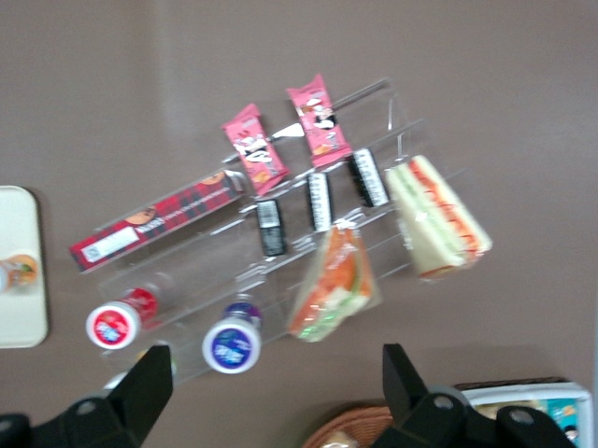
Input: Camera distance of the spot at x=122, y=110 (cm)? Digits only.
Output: 56.8
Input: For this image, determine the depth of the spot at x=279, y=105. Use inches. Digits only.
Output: 22.7
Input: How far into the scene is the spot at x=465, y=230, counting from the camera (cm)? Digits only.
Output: 35.8
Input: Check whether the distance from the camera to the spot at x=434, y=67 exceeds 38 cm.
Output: yes
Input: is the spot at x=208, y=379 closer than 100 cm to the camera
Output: yes
